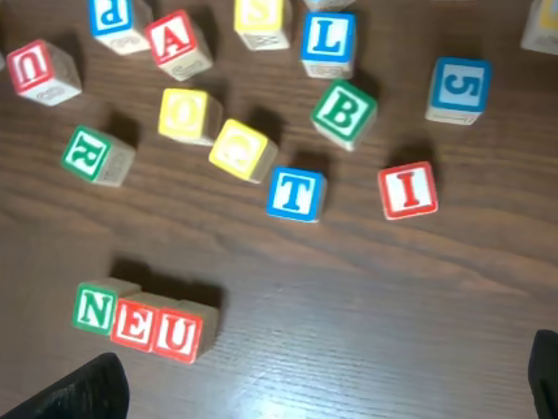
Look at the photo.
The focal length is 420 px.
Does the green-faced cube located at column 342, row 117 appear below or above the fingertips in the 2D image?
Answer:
Above.
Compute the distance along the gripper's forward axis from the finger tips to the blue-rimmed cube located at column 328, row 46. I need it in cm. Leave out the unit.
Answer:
20.4
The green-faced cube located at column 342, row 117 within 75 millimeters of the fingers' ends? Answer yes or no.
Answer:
No.
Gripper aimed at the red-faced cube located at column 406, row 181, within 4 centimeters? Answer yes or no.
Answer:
No.
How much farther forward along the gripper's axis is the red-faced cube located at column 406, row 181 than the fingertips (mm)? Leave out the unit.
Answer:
163
